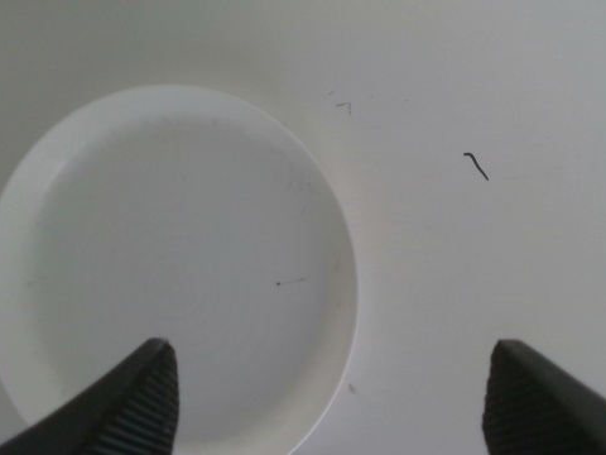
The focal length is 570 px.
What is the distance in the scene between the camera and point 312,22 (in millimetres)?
270

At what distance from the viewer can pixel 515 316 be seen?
0.250m

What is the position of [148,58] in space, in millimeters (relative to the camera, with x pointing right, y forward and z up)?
(-77, 287, 84)

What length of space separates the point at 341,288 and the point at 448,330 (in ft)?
0.168

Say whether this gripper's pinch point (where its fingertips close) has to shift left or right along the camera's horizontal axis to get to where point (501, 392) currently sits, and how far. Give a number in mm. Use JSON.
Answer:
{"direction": "right", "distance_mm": 31}

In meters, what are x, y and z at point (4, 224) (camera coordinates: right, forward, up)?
(-0.153, 0.293, 0.002)

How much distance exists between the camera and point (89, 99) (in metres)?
0.294

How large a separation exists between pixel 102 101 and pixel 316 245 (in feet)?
0.414

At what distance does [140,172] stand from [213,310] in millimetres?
79

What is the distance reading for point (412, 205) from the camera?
260 millimetres

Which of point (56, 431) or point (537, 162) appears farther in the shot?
point (537, 162)

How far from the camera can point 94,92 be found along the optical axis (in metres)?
0.294

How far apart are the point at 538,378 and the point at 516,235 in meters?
0.164

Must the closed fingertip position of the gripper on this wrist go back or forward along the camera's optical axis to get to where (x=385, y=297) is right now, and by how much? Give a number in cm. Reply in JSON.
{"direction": "forward", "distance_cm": 14.4}

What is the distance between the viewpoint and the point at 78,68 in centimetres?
29.6

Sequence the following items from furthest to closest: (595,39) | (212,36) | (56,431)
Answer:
(212,36) → (595,39) → (56,431)

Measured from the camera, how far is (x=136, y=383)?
0.094 meters

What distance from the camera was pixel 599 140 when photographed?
243 mm

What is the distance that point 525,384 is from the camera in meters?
0.098

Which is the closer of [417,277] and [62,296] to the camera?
[417,277]

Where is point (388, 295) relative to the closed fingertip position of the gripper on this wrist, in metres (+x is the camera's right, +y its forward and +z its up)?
(0.033, 0.144, 0.000)

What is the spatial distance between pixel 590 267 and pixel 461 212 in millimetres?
57

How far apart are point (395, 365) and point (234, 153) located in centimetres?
12.5

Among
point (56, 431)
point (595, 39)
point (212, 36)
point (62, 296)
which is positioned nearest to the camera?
point (56, 431)

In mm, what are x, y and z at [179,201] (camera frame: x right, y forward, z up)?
(-61, 284, 13)

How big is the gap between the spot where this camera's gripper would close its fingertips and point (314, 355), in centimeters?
15.2
